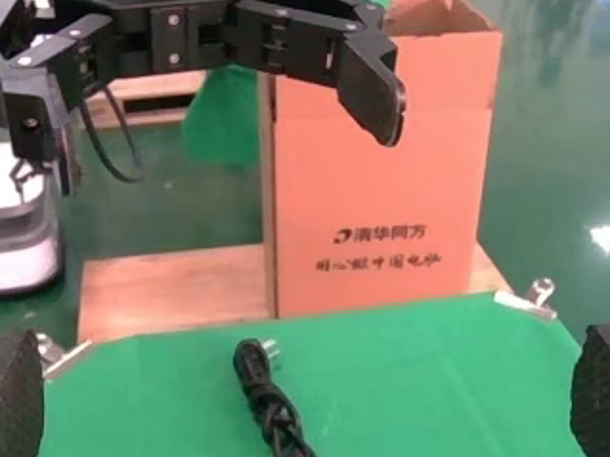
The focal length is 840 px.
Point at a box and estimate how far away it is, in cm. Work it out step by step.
Position in the image: (370, 205)
Edges: (269, 157), (487, 146)
Apparent span = sqrt((487 - 269)^2 + (157 - 146)^2) = 218 px
Actual span ≈ 39.8 cm
Distance = focal length * actual span / apparent span = 840 * 39.8 / 218 = 153.4 cm
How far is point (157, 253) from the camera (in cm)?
247.8
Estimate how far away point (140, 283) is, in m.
2.301
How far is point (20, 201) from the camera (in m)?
2.203
